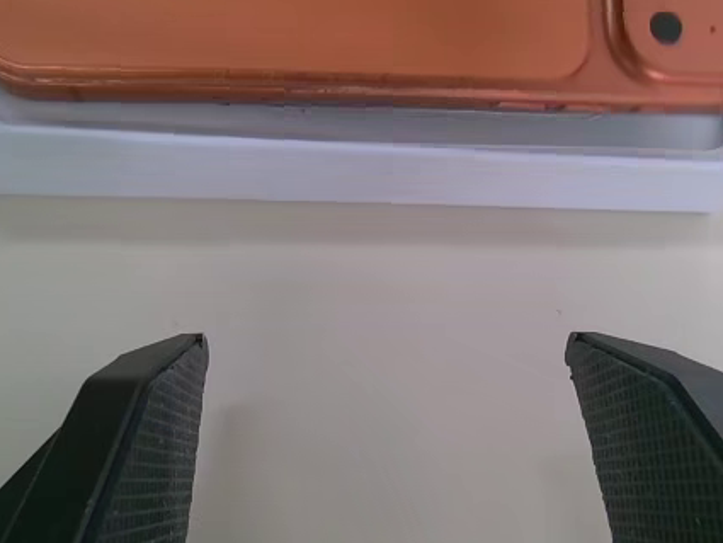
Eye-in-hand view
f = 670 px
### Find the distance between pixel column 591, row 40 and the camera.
approx. 15 cm

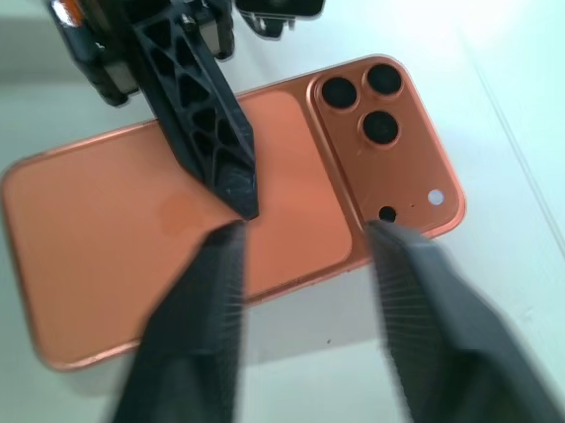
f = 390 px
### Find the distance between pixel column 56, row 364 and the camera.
approx. 11 cm

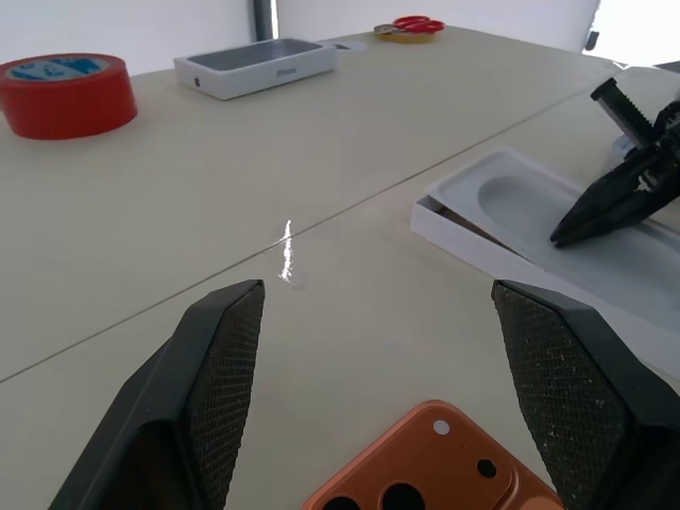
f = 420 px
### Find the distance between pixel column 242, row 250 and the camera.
approx. 25 cm

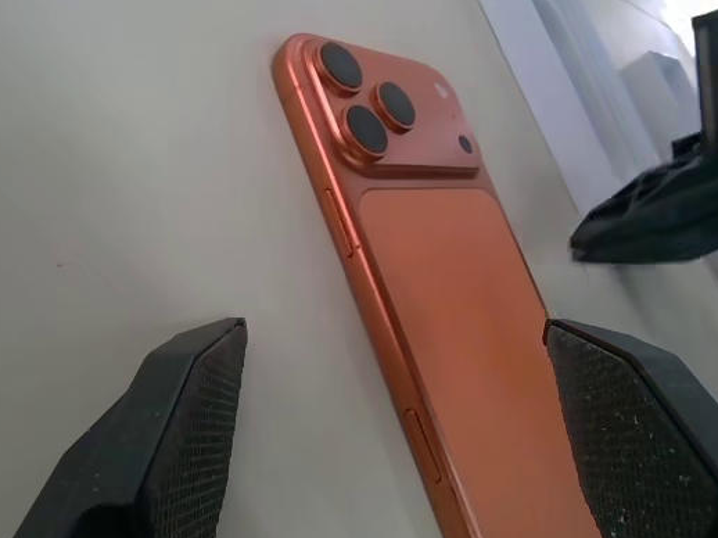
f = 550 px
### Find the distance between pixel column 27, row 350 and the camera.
approx. 8 cm

